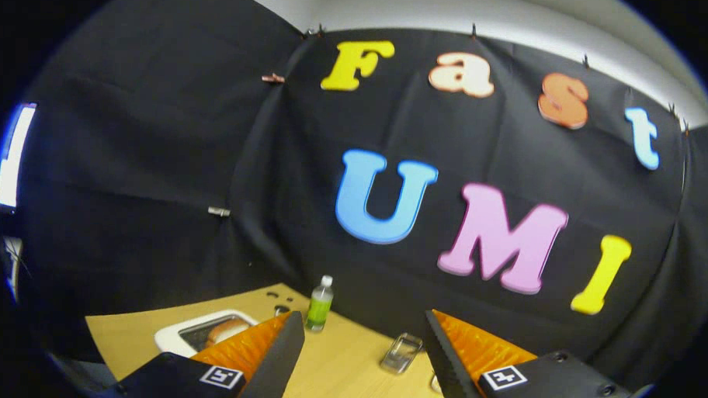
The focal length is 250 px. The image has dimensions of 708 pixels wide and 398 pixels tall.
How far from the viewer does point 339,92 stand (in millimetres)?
955

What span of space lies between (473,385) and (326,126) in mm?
992

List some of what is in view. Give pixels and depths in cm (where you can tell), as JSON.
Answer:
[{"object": "worktop", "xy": [348, 383], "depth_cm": 44.8}, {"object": "green bottle", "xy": [320, 303], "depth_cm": 64.9}, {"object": "small clear container", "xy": [402, 352]}, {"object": "white appliance", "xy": [177, 334]}]

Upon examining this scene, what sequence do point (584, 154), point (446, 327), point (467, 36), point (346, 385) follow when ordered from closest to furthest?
point (446, 327) → point (346, 385) → point (584, 154) → point (467, 36)

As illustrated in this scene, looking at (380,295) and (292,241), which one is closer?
(380,295)

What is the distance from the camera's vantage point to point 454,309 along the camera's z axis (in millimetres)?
672

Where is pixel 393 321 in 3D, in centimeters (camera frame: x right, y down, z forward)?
(12.9, 46.8, 74.9)

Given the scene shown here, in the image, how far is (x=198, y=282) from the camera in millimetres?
916

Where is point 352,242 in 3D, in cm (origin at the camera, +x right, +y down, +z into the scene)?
(-0.5, 16.8, 84.8)

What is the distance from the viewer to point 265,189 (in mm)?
1045

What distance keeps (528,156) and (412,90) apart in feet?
1.556

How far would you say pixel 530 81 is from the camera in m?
0.639

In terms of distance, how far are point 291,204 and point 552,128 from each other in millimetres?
995

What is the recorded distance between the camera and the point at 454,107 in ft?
2.468

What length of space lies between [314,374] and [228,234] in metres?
0.797

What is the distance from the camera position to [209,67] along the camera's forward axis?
2.564 ft

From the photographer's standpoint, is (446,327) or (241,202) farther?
(241,202)

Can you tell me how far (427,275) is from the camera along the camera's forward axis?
2.385ft
